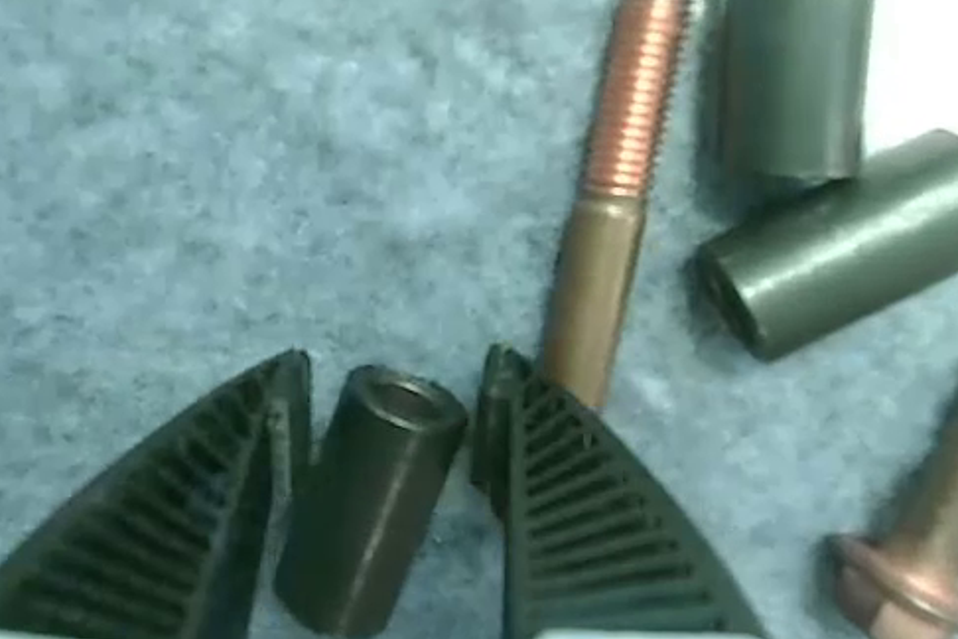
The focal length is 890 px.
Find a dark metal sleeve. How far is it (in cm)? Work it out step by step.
Location: (397, 430)
Endpoints: (314, 630), (418, 378)
Apparent size = √((418 − 314)² + (630 − 378)²) = 273 px
True size ≈ 3.6 cm
Depth = focal length × true size ÷ apparent size = 890 × 3.6 ÷ 273 = 11.7 cm
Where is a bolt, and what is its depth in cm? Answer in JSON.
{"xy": [602, 241], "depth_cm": 11.4}
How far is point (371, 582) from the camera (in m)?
0.118
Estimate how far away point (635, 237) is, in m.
0.114
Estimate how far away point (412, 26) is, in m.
0.117
